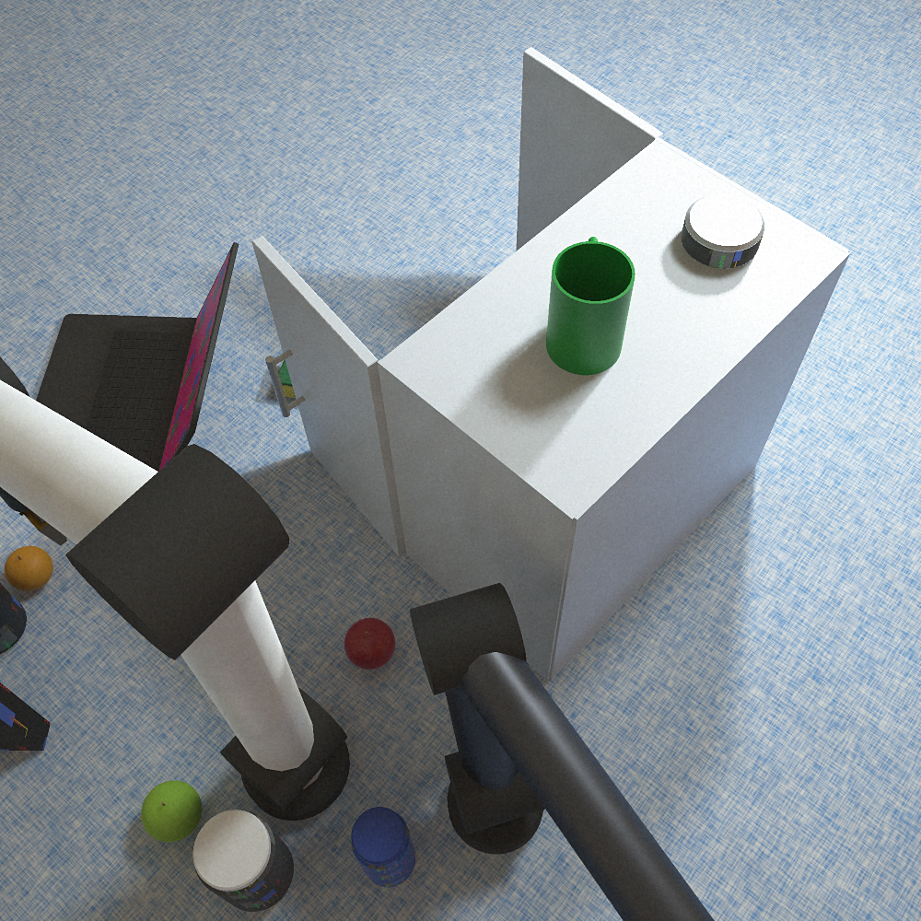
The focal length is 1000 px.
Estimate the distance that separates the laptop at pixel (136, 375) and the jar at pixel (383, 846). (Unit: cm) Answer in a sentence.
The distance is about 85.7 cm.
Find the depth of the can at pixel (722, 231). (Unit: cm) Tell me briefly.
Around 106.9 cm.
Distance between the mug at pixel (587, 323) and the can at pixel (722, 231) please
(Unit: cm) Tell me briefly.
Around 23.0 cm.
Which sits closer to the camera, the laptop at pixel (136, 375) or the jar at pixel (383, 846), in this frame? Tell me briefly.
Should be the jar.
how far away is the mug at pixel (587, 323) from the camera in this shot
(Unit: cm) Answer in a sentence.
The mug at pixel (587, 323) sits about 94.8 cm away.
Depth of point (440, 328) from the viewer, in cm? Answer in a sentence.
It's roughly 105.3 cm from the lens.
